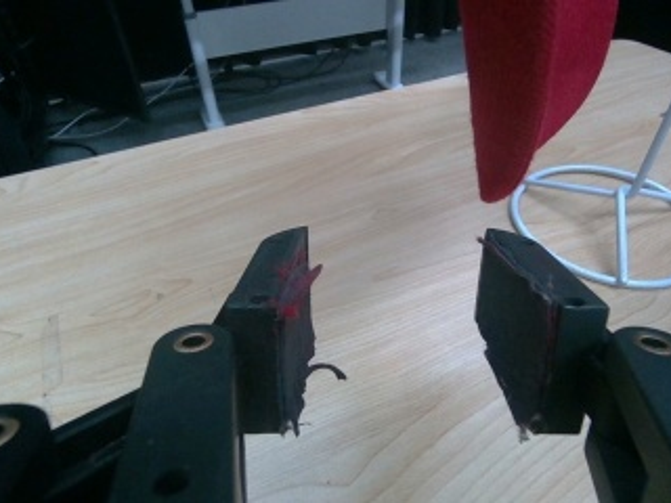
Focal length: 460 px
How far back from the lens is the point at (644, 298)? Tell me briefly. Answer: Around 0.272 metres.
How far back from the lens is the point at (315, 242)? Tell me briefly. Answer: Around 0.323 metres.
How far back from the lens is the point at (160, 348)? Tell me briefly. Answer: Around 0.071 metres.
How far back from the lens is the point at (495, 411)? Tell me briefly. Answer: Around 0.224 metres.
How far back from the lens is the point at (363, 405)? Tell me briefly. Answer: Around 0.230 metres.
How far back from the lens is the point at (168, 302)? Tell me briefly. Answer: Around 0.287 metres.
